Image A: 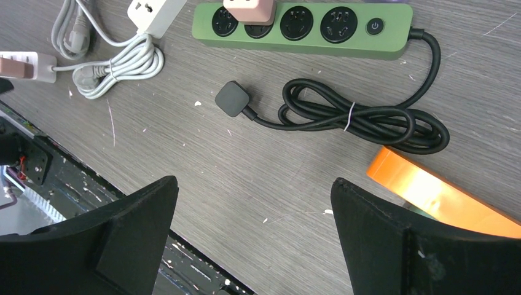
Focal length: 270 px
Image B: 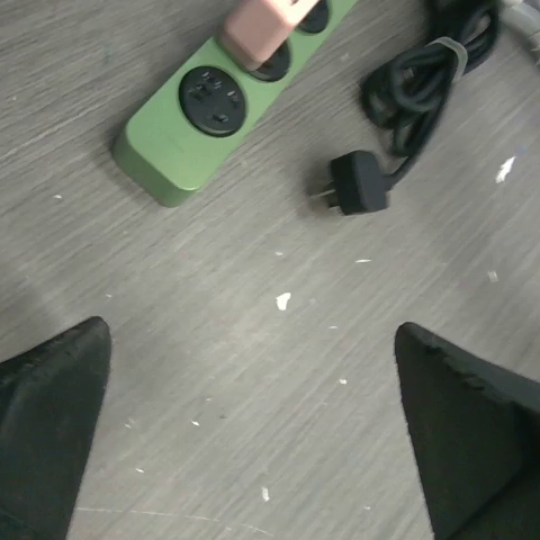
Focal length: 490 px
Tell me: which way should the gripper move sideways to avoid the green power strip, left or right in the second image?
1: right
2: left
1

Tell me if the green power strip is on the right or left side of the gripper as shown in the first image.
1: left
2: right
2

